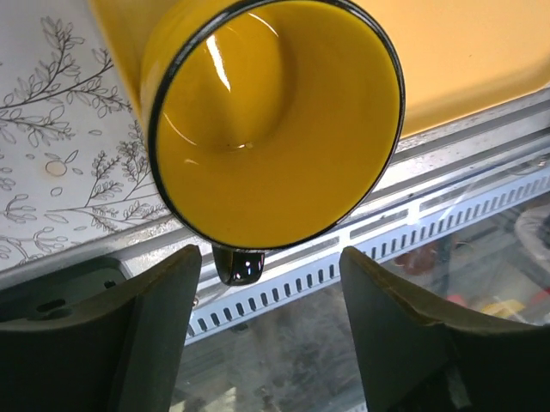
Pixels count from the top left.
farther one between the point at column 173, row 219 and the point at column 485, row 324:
point at column 173, row 219
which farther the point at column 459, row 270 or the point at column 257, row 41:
point at column 459, row 270
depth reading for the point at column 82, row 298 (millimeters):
207
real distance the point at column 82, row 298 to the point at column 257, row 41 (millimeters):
183
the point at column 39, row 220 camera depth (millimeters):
179
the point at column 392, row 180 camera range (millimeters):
266
